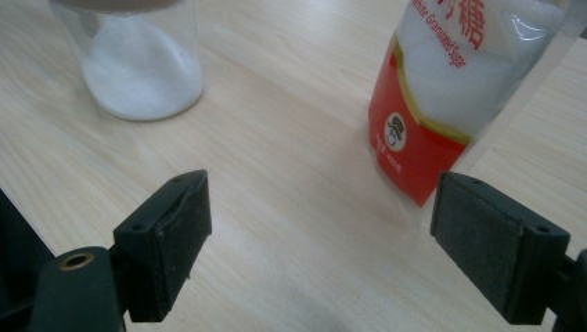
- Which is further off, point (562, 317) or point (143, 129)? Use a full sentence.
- Ranking point (562, 317) and point (143, 129) by depth, the farther comes out as point (143, 129).
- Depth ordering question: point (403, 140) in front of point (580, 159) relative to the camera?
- Yep
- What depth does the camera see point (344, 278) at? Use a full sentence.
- Point (344, 278) is at a depth of 151 millimeters.
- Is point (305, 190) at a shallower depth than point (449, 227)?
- Nope
